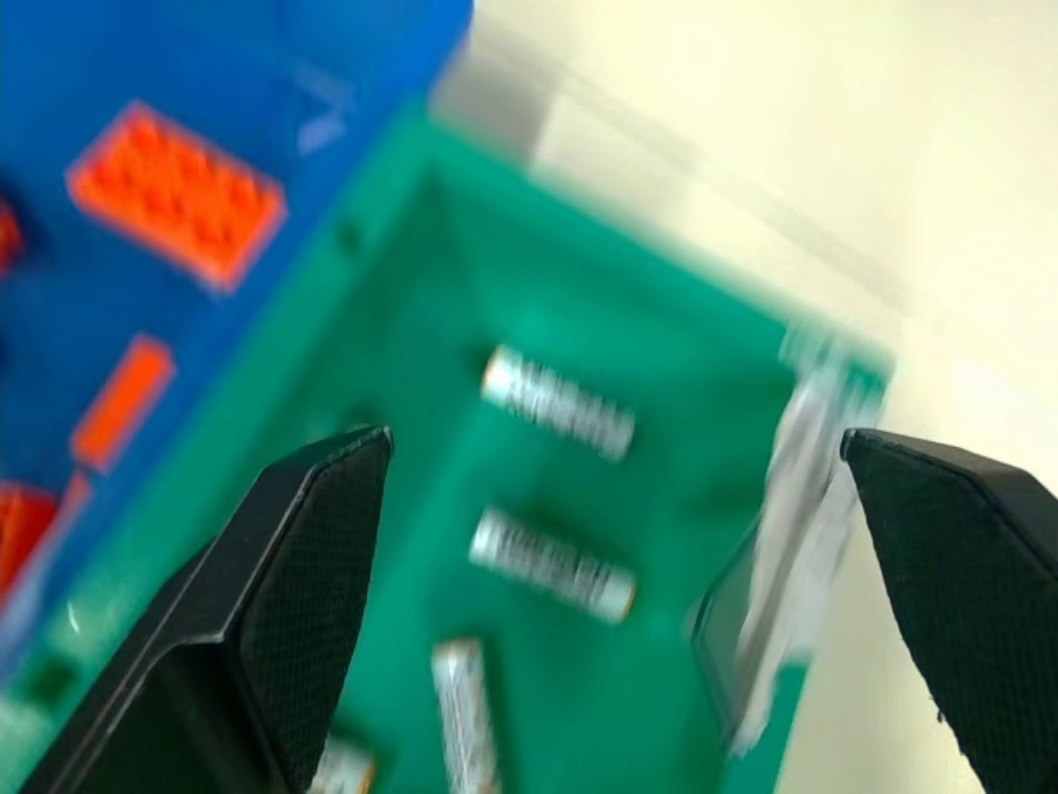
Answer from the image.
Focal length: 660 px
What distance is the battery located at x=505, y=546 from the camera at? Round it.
around 19 centimetres

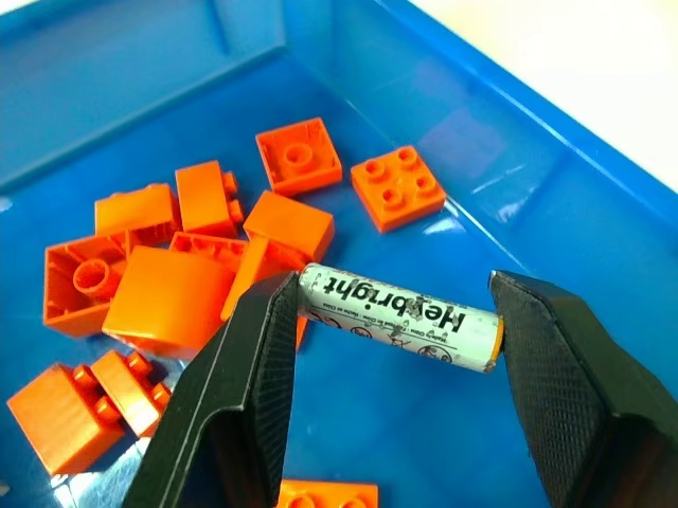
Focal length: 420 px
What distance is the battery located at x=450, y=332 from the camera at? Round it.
around 9 centimetres

